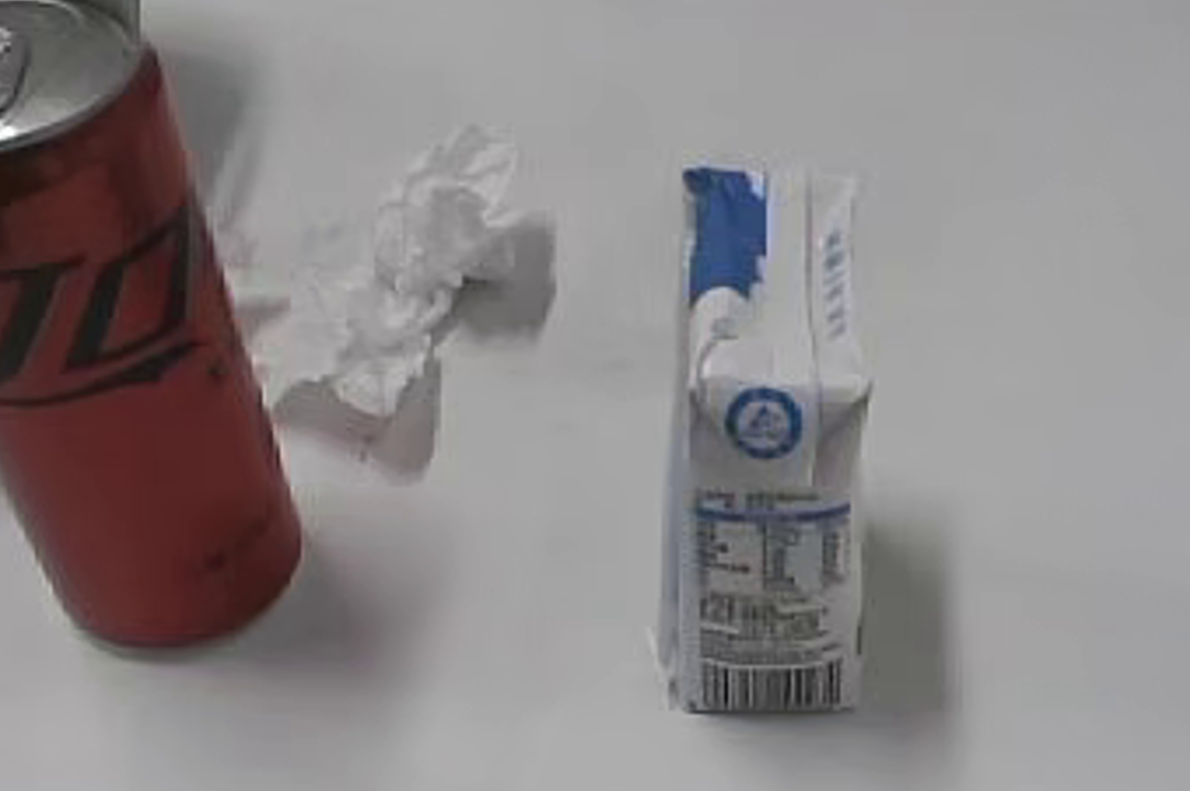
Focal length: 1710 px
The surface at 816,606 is 4 centimetres above the work surface.
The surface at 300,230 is 0 centimetres above the work surface.
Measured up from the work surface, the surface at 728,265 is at 10 centimetres.
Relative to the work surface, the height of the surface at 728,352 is 10 centimetres.
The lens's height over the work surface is 32 centimetres.
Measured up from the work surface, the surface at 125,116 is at 13 centimetres.
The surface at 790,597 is 4 centimetres above the work surface.
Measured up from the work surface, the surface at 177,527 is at 4 centimetres.
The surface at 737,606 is 4 centimetres above the work surface.
